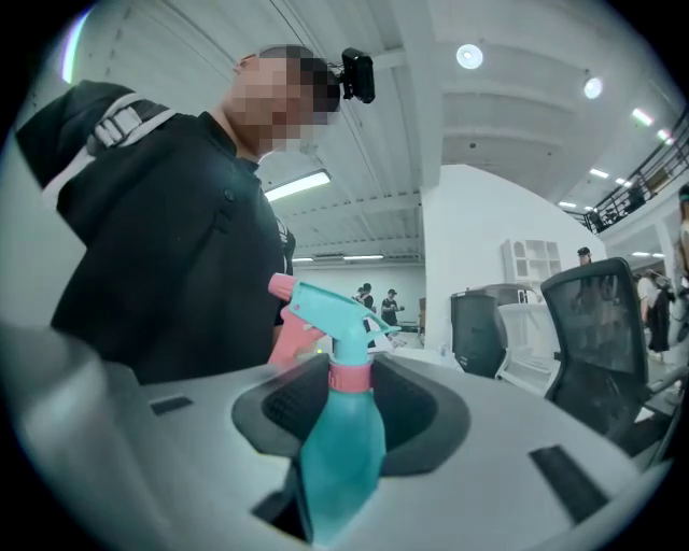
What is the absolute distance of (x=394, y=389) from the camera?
0.266 ft

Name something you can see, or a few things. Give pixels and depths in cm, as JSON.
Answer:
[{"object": "pink collar", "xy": [350, 377], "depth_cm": 10.1}]

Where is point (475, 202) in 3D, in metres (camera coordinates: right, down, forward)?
(2.046, -1.199, 2.194)

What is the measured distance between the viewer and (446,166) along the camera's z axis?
246.0 cm

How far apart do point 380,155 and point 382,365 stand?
2192mm

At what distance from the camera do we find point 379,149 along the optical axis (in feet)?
5.20

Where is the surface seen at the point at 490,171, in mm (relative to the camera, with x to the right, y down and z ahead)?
(3705, -2772, 3122)

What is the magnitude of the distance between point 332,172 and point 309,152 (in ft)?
2.21

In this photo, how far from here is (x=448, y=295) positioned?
151.2 cm

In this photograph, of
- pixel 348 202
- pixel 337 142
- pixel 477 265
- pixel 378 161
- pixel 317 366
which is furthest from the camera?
pixel 348 202

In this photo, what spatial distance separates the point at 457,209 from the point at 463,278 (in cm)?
114.0

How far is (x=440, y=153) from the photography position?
125.3cm

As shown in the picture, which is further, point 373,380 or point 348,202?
point 348,202

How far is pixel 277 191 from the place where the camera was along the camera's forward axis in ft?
6.26

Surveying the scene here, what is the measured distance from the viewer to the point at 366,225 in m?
3.26

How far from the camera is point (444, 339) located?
4.747ft

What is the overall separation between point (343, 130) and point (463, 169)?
238.0 centimetres

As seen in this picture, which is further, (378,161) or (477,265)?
(477,265)
